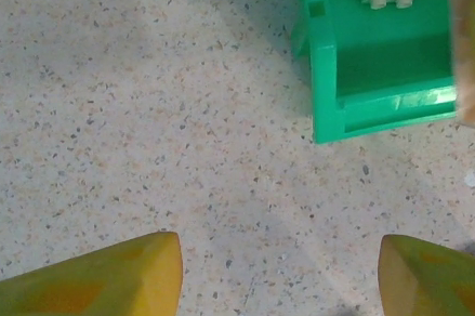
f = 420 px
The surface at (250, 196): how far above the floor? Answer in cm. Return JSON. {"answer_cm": 0.0}
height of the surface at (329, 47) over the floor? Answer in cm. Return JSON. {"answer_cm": 7.7}
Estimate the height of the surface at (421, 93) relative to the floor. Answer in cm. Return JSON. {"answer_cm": 4.6}
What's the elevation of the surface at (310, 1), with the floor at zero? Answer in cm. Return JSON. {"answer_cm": 7.7}
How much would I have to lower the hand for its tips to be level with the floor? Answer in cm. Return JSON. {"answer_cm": 15.0}
